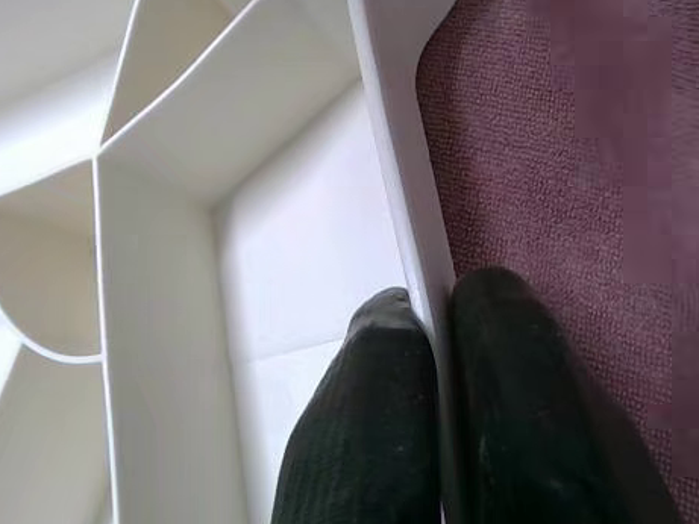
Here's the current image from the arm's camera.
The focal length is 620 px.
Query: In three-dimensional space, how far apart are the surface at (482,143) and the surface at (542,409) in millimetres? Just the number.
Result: 70
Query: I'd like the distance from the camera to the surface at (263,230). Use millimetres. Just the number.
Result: 148
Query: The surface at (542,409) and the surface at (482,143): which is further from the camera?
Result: surface at (482,143)
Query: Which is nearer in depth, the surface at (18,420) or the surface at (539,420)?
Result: surface at (539,420)
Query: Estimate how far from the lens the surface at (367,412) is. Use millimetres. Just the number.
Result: 65
